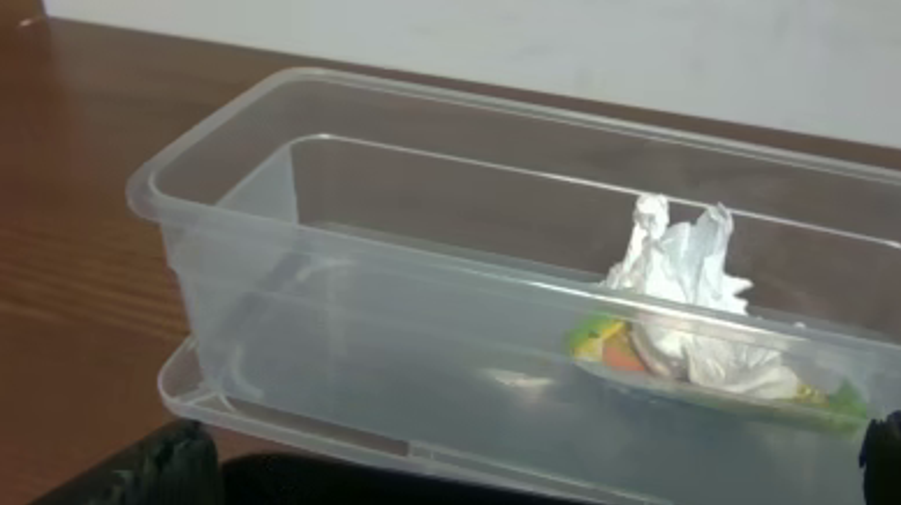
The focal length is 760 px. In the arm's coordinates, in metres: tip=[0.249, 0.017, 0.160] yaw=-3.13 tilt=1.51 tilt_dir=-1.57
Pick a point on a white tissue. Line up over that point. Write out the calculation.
White tissue: at (668, 269)
Going straight down, the gripper lands: below the image
Offset right in the image ~ 0.072 m
Offset up in the image ~ 0.203 m
Image right, in the arm's axes = (cos(yaw), sin(yaw)) = (cos(-3.13), sin(-3.13)) = (-1.000, -0.012)
Image up, in the arm's axes = (-sin(yaw), cos(yaw)) = (0.012, -1.000)
Move = offset right * image right + offset up * image up = 0.072 * (-1.000, -0.012) + 0.203 * (0.012, -1.000) = (-0.070, -0.204) m
Target = tip + move = (0.249, 0.017) + (-0.070, -0.204) = (0.179, -0.187) m
Distance to move = sqrt((-0.070)**2 + (-0.204)**2) = 0.216 m
Already lined up (within 0.02 m)? 0.216 >= 0.02, so no
